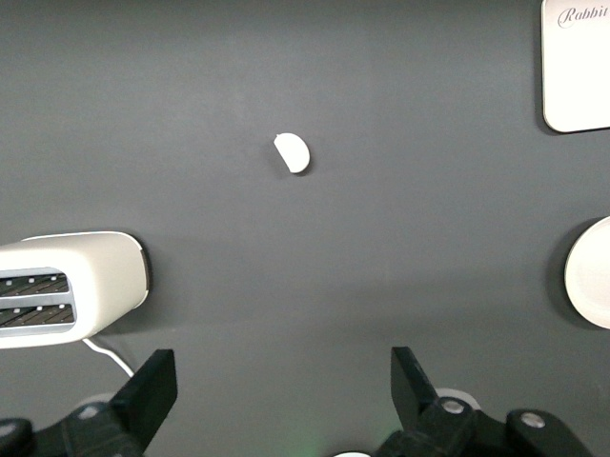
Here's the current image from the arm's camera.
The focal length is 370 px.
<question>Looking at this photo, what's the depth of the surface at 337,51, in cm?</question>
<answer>57.6 centimetres</answer>
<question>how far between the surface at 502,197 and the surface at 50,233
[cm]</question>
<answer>76.0 centimetres</answer>
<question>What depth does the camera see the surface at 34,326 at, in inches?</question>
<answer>19.1 inches</answer>
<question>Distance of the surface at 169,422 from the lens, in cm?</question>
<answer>67.1 centimetres</answer>
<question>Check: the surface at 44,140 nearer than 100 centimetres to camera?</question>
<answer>yes</answer>
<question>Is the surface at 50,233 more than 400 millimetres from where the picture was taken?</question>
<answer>yes</answer>
